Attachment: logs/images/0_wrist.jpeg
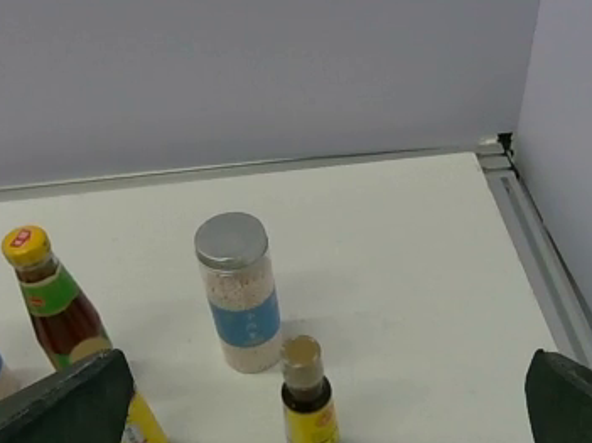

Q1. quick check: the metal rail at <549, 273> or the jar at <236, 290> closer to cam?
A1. The jar

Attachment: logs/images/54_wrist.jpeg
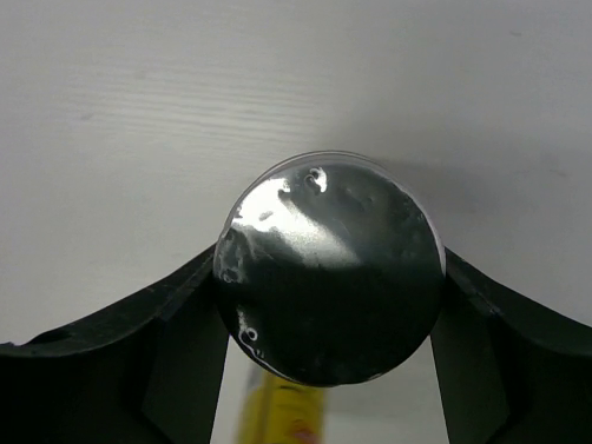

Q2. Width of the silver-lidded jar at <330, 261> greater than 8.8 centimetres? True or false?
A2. False

